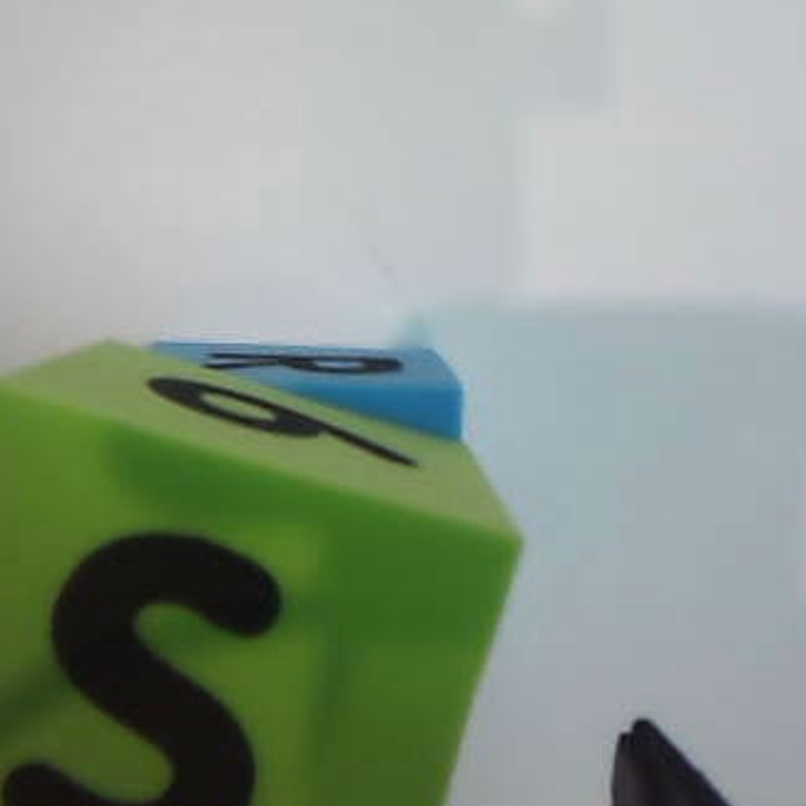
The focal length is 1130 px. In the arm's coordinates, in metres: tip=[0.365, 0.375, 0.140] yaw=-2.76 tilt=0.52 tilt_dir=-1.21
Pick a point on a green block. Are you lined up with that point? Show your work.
Green block: at (215, 600)
Going straight down, the gripper lands at: (255, 724)
Error right in the picture ~ -0.004 m
Error up in the picture ~ 0.011 m
Picture right, in the arm's axes = (cos(yaw), sin(yaw)) = (cos(-2.76), sin(-2.76)) = (-0.928, -0.372)
Picture up, in the arm's axes = (-sin(yaw), cos(yaw)) = (0.372, -0.928)
Move = error right * picture right + error up * picture up = -0.004 * (-0.928, -0.372) + 0.011 * (0.372, -0.928) = (0.008, -0.009) m
Target = tip + move = (0.365, 0.375) + (0.008, -0.009) = (0.373, 0.366) m
Length of the move = sqrt(0.008**2 + (-0.009)**2) = 0.012 m
Lined up (within 0.02 m)? 0.012 < 0.02, so yes
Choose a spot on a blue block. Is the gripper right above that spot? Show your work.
Blue block: at (406, 386)
Going straight down, the gripper lands at: (255, 724)
Error right in the picture ~ 0.016 m
Error up in the picture ~ 0.026 m
Picture right, in the arm's axes = (cos(yaw), sin(yaw)) = (cos(-2.76), sin(-2.76)) = (-0.928, -0.372)
Picture up, in the arm's axes = (-sin(yaw), cos(yaw)) = (0.372, -0.928)
Move = error right * picture right + error up * picture up = 0.016 * (-0.928, -0.372) + 0.026 * (0.372, -0.928) = (-0.005, -0.030) m
Target = tip + move = (0.365, 0.375) + (-0.005, -0.030) = (0.360, 0.345) m
Length of the move = sqrt((-0.005)**2 + (-0.030)**2) = 0.030 m
Lined up (within 0.02 m)? 0.030 >= 0.02, so no
